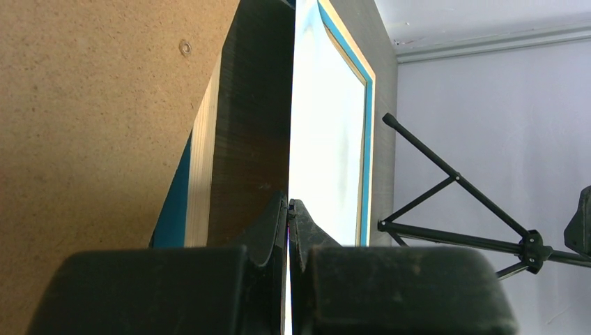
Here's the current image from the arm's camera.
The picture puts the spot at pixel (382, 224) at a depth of 56.4 cm.
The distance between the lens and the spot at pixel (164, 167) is 9.7 cm.
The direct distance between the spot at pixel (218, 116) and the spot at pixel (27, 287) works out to 11.9 cm.
